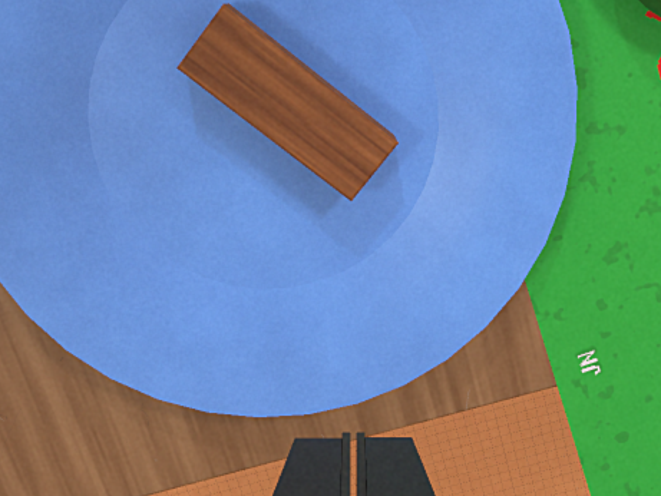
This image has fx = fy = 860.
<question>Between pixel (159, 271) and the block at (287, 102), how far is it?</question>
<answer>9.2 centimetres</answer>
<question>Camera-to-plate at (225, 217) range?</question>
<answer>35.3 centimetres</answer>
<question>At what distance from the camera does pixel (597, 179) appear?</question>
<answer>35.6 centimetres</answer>
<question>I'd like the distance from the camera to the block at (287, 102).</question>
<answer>31.8 centimetres</answer>
